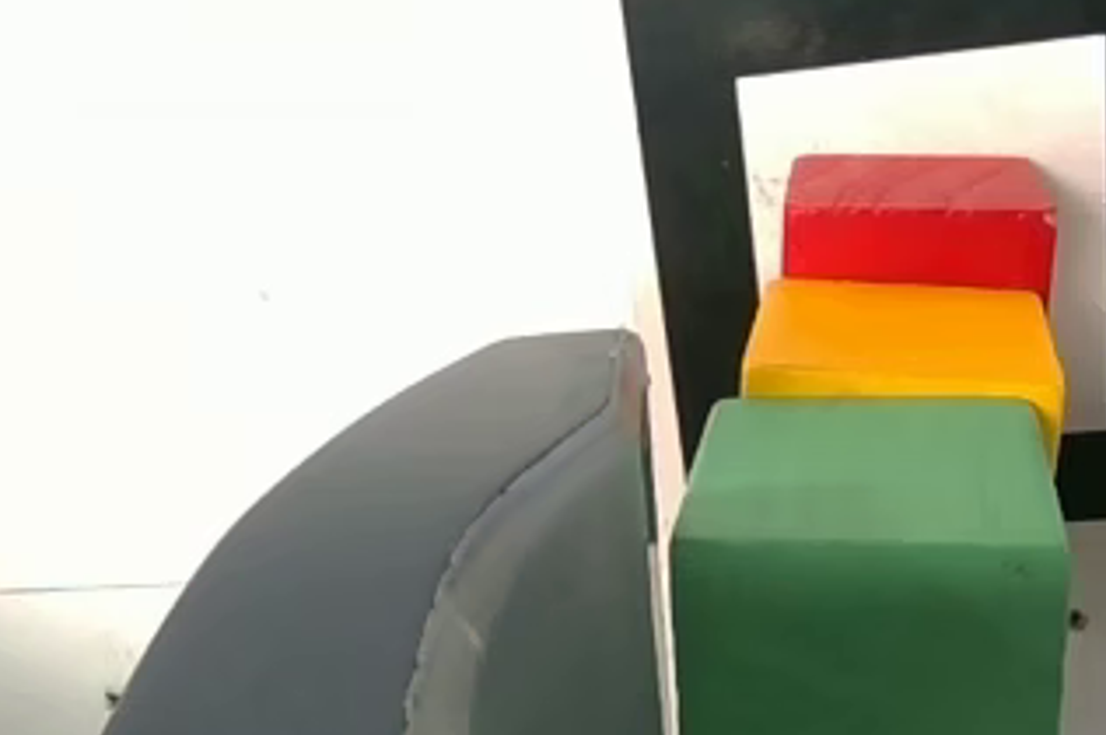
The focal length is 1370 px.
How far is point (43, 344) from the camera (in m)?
0.278
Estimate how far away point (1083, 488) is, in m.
0.254
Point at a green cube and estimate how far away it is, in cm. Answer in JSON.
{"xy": [866, 558], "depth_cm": 13.0}
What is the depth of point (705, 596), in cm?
13.2
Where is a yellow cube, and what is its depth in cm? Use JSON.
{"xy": [827, 337], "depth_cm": 18.1}
